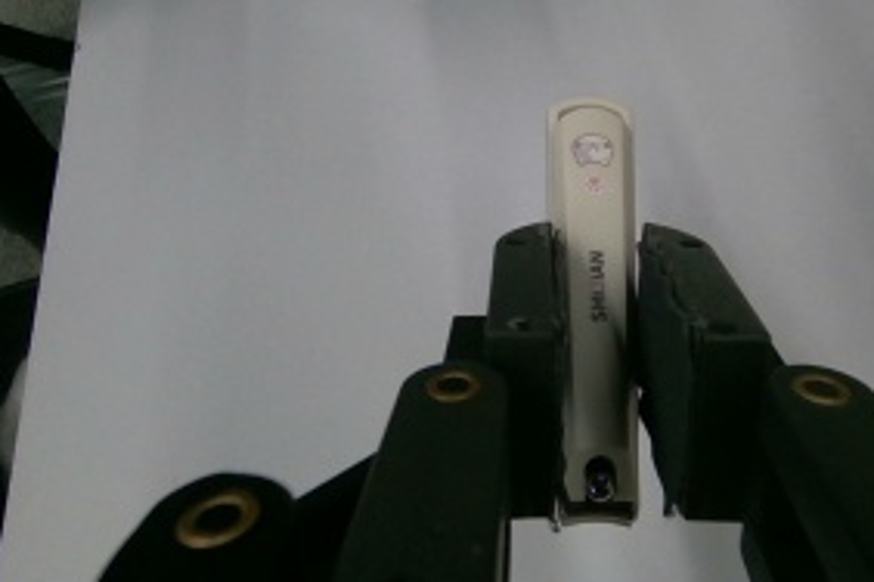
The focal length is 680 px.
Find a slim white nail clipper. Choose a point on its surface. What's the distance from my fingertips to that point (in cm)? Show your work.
Where the fingertips would meet: pixel (582, 268), depth ≈ 11.2 cm
Slim white nail clipper: pixel (590, 165), depth ≈ 10.1 cm
Ahead = object depth − fingertip depth = 10.1 − 11.2 = -1.1 cm
Right of the fingertips ≈ 0.0 cm
Down from the fingertips ≈ -1.6 cm
Straight-line distance = √(ahead² + right² + down²) = √((-1.1)² + 0.0² + (-1.6)²) = 1.9 cm
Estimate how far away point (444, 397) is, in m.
0.066
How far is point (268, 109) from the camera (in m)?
0.227
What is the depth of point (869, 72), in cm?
20.2
